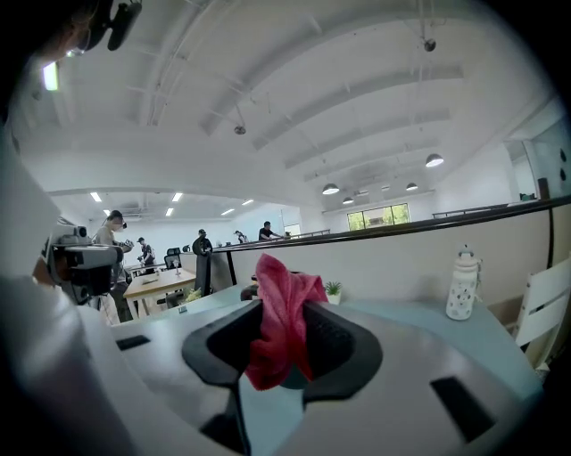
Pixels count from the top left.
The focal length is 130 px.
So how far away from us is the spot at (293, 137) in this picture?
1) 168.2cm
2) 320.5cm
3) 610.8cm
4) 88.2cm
2
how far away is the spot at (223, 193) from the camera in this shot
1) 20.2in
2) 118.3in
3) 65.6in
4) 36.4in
2
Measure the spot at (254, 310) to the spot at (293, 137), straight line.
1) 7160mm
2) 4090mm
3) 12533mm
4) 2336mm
2
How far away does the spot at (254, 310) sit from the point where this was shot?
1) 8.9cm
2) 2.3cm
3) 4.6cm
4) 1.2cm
1
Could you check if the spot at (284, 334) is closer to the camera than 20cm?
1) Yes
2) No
1
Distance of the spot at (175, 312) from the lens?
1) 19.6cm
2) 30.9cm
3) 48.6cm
3
